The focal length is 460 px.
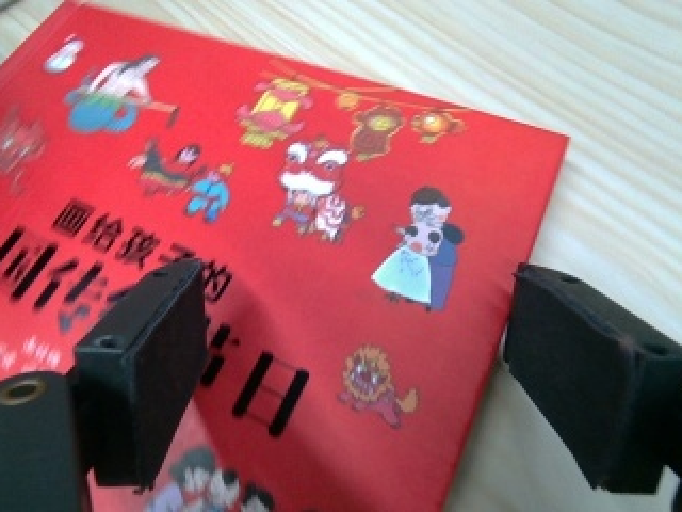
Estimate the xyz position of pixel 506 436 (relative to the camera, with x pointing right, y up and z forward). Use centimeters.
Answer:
(3.6, -4.0, 10.4)

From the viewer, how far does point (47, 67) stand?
14.1cm

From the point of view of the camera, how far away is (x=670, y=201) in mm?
126

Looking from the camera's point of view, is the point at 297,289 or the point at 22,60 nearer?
the point at 297,289

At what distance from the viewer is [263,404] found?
0.087 m

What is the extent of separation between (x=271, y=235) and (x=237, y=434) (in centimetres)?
4.1

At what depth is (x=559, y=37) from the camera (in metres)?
0.152

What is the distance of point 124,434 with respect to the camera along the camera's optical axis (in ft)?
0.199

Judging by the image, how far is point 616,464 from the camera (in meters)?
0.065

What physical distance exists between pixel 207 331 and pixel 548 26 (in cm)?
14.5

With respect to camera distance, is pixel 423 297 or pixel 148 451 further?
pixel 423 297

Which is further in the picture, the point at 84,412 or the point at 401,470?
the point at 401,470

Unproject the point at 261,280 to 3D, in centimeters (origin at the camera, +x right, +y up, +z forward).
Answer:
(-1.7, -0.5, 9.7)

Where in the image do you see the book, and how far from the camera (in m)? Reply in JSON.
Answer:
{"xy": [286, 214], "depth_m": 0.104}

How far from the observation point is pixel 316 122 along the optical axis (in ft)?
0.396

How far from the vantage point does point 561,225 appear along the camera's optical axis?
0.403ft

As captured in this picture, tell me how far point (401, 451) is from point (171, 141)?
9.2 cm

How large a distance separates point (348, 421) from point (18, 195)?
0.097 meters
